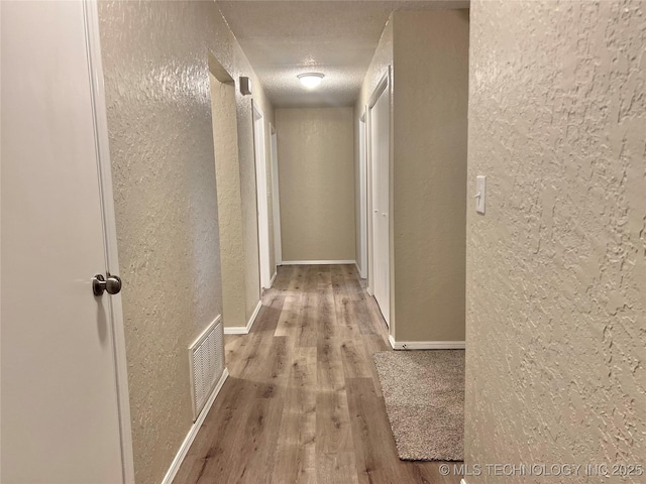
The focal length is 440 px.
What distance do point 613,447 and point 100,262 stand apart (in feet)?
3.98

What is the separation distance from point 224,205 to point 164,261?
5.41 ft

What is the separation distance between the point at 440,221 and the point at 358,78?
7.53 feet

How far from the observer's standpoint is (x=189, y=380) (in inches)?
77.4

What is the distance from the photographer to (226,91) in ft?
10.2

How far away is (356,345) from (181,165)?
1866mm

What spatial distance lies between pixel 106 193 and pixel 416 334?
2334 mm

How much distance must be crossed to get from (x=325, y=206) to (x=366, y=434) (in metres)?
4.52

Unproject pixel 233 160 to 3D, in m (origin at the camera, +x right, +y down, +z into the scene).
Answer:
(-0.65, -0.59, 3.19)

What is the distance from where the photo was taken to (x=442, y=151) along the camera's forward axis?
285cm

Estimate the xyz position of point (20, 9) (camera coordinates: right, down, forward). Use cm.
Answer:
(-60, -47, 87)

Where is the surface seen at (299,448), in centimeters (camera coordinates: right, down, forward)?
(-10, 91, 193)

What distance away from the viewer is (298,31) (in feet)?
10.1

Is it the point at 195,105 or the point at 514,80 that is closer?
the point at 514,80

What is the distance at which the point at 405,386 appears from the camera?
2.48m

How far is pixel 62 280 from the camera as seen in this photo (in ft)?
3.29

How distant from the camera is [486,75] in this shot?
4.21 feet

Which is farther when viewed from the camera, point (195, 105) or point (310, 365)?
point (310, 365)

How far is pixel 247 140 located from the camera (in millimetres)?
3611

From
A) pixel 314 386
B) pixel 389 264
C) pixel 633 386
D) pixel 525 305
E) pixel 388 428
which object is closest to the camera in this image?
pixel 633 386

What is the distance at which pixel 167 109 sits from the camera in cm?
173

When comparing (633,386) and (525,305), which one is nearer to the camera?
(633,386)

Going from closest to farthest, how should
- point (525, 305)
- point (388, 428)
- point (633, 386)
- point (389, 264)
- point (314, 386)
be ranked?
1. point (633, 386)
2. point (525, 305)
3. point (388, 428)
4. point (314, 386)
5. point (389, 264)
